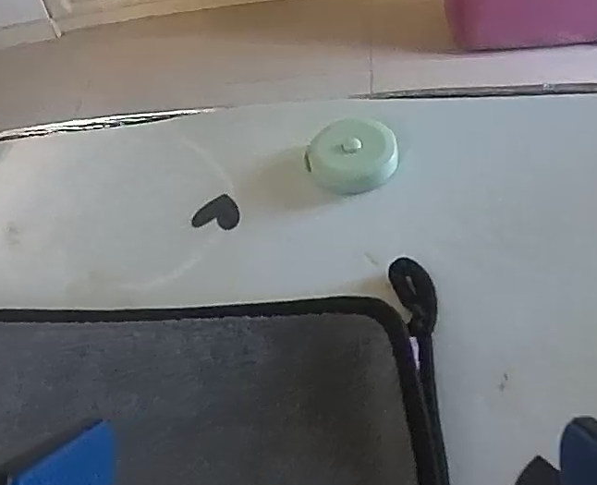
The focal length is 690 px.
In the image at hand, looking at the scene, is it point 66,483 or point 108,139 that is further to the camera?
point 108,139

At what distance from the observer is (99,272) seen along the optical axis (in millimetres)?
369

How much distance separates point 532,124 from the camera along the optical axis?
0.387m

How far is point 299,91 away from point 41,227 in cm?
128.3

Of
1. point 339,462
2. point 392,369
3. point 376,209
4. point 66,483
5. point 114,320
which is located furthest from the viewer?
point 376,209

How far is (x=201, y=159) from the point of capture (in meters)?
0.415

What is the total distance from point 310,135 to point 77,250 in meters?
0.154

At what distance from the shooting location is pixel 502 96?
40.9 centimetres

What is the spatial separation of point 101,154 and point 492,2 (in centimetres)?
135.2

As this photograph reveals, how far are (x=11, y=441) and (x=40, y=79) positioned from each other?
1.820 meters

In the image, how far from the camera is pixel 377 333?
11.64 inches

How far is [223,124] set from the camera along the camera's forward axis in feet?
1.418

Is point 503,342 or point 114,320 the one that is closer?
point 503,342

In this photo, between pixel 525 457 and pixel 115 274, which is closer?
pixel 525 457

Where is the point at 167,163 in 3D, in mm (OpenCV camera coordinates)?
(-81, -49, 418)

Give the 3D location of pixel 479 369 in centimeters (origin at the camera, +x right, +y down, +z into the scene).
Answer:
(7.9, 5.6, 29.3)

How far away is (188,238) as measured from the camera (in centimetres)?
37.3

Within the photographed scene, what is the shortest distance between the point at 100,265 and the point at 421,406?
7.84 inches

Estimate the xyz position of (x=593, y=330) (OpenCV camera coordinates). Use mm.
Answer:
(135, 40, 293)

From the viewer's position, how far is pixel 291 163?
1.307 ft

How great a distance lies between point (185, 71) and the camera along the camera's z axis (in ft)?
5.805

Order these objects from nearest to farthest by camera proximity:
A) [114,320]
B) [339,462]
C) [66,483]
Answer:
[66,483] → [339,462] → [114,320]

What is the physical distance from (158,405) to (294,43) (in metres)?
1.582
